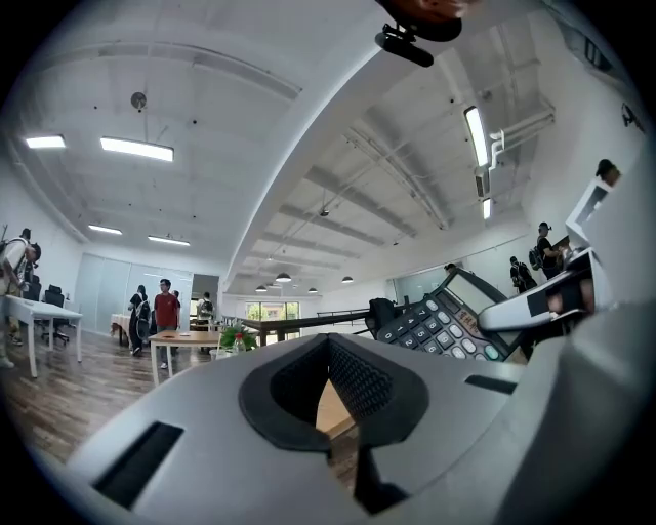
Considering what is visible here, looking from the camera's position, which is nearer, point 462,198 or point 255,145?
point 255,145

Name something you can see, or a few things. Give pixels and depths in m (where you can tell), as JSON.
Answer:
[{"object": "distance", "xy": [165, 309]}, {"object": "calculator", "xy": [441, 323], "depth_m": 0.154}]

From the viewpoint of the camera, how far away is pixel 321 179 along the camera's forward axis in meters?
3.086

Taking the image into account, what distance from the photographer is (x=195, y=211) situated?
352.8cm

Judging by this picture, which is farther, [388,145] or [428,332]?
[388,145]

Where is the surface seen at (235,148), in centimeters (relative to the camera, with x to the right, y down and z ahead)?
(-170.6, -204.9, 220.9)

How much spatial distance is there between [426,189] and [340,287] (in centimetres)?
611.8

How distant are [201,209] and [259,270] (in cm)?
400.6

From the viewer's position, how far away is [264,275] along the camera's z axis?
24.655ft

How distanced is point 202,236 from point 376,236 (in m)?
6.702

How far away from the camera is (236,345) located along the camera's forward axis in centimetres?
62.1

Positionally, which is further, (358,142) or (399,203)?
(399,203)

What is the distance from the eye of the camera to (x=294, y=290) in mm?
7854

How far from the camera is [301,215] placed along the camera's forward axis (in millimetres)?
4385

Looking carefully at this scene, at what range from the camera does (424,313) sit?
17.1cm

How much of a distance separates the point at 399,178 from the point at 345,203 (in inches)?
63.11

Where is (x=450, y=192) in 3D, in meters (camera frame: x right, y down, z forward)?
(3.309, -1.836, 3.352)

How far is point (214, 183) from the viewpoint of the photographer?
2.834 metres
